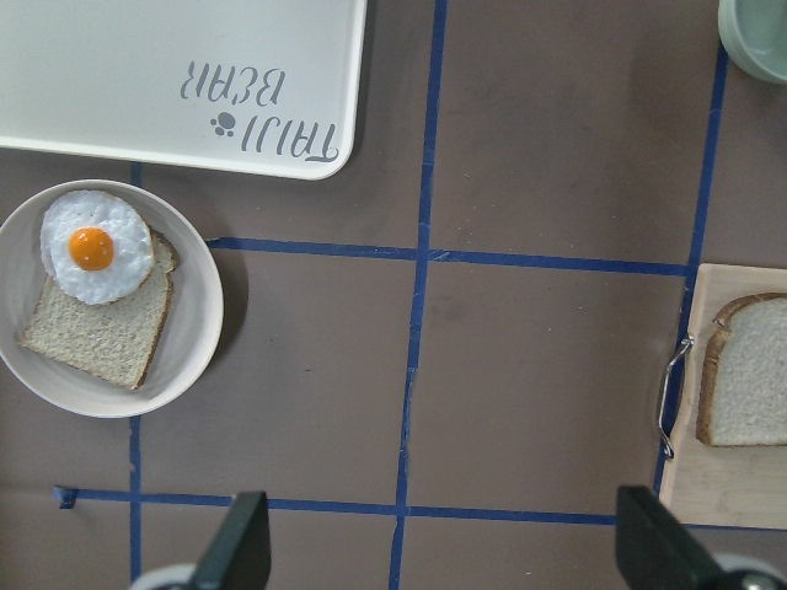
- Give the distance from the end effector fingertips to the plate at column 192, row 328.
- 38.6cm.
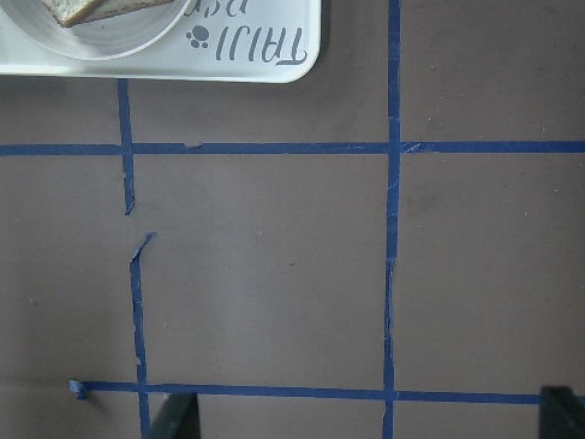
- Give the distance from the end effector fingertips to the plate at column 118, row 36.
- 44.0cm.
